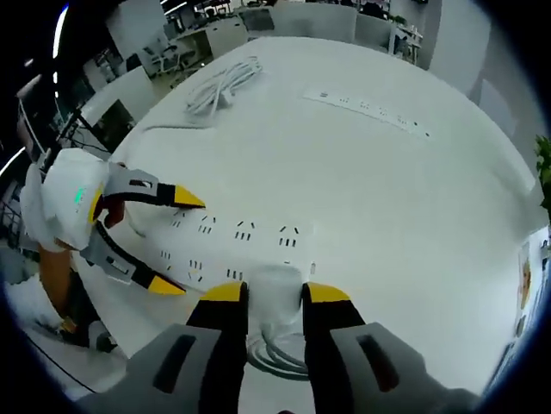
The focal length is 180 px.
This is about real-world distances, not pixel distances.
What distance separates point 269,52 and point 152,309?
2.475ft

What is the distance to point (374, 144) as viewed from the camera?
0.781 feet

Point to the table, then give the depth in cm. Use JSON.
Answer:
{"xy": [387, 224], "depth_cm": 18.6}

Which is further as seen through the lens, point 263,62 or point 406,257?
point 263,62

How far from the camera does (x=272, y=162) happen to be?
0.242m

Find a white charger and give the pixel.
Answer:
(277, 289)

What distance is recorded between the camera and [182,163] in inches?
10.50

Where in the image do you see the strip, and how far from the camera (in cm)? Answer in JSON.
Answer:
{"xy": [232, 237], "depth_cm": 18.4}

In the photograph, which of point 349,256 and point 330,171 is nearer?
point 349,256

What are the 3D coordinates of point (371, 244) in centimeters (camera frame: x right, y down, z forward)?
(10.8, 4.2, 18.0)

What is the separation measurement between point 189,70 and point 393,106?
305.8 centimetres

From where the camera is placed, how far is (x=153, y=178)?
0.163 m

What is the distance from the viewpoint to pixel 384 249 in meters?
0.175

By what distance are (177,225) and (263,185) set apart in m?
0.117

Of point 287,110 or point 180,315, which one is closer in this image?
point 180,315

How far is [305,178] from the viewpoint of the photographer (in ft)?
0.737

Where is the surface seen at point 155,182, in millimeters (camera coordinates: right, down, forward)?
(-128, -26, 164)

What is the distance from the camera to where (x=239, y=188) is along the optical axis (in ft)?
0.755

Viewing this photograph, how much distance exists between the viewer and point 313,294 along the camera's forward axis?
3.60 inches

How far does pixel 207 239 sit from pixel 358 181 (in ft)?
0.632
